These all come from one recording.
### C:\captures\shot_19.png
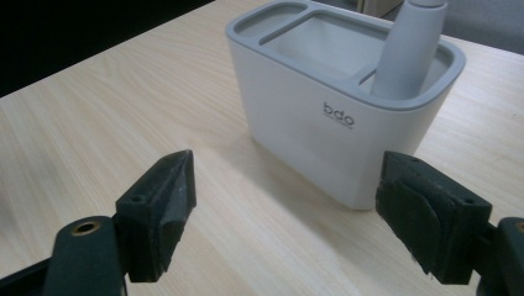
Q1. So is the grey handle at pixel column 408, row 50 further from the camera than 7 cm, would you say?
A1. yep

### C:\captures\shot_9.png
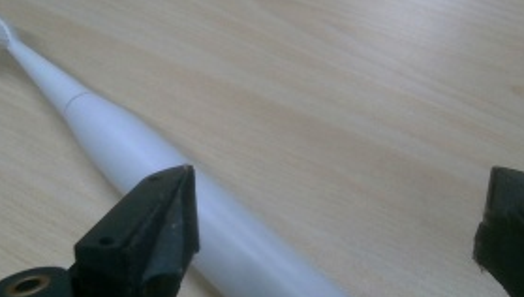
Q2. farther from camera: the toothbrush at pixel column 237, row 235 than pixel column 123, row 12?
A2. nope

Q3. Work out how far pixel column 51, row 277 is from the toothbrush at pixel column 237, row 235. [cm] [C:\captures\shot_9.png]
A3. 7.5 cm

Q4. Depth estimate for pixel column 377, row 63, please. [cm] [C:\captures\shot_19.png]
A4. 15.0 cm

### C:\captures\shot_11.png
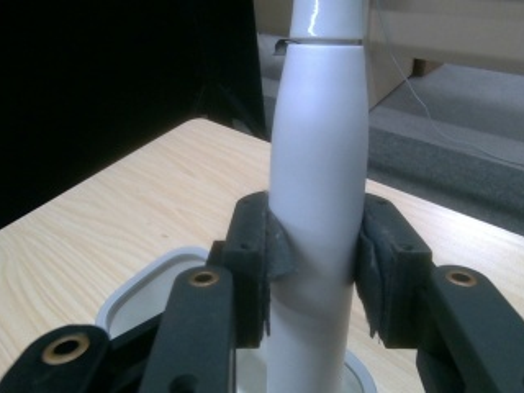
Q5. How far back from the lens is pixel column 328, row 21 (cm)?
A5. 7.6 cm

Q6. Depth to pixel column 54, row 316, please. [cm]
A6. 34.4 cm

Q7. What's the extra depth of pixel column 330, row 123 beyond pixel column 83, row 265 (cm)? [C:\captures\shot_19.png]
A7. 11.1 cm

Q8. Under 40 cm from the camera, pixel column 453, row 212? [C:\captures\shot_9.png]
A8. yep

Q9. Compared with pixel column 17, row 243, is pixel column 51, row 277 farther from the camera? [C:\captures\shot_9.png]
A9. nope

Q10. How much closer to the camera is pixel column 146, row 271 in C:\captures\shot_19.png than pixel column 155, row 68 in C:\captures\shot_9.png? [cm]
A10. 13.7 cm

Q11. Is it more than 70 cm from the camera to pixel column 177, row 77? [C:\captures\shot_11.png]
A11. yep

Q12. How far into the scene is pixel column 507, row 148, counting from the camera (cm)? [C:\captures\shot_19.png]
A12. 24.4 cm

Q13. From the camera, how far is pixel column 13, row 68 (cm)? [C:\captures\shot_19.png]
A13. 58.1 cm

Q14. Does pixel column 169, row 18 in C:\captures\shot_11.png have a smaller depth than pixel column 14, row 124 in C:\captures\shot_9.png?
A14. nope

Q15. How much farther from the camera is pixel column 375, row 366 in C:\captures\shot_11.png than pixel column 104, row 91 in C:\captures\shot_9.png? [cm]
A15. 7.4 cm

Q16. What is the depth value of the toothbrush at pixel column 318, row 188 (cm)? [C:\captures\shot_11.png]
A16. 8.4 cm

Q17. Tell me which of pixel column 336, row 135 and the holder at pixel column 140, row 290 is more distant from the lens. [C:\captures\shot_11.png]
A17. the holder at pixel column 140, row 290

